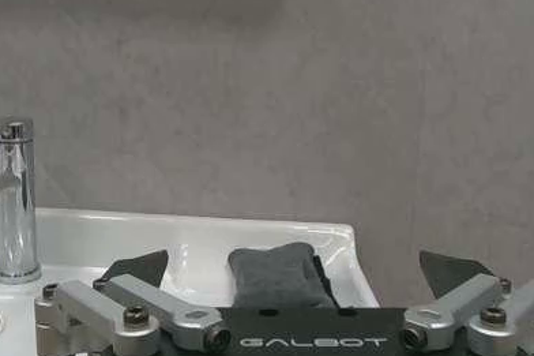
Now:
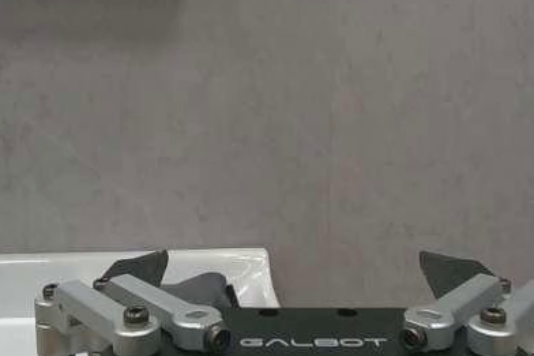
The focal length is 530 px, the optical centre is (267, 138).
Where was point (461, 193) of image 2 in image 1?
out of view
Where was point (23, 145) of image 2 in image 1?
[137, 115]
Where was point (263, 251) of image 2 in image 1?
[349, 228]
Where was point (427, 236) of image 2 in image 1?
[511, 226]
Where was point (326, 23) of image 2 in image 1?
[422, 12]
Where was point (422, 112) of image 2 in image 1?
[515, 103]
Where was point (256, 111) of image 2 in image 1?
[350, 94]
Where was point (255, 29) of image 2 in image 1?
[353, 16]
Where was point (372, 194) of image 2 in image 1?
[458, 181]
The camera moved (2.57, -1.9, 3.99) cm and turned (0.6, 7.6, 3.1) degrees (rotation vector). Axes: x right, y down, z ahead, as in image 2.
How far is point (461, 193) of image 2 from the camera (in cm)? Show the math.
Same point in image 1: out of view, so can't triangulate
Depth ≈ 69.0 cm
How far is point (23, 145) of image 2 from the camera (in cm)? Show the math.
Same point in image 1: (137, 115)
Lens distortion: small
Without the rotation = (137, 115) rotated by (-0.6, -7.6, -3.1) degrees = (59, 129)
Disparity in x = 59 − 23 = 36 px
Pixels from centre = 59 − 267 = -208 px
Depth = (focal length × move right − pixels from centre × move ahead) ÷ disparity = (530 × 2.57 − (-208) × 3.99) ÷ 36 = (1362.1 − (-829.92)) ÷ 36 = 2192.02 ÷ 36 = 60.9 cm
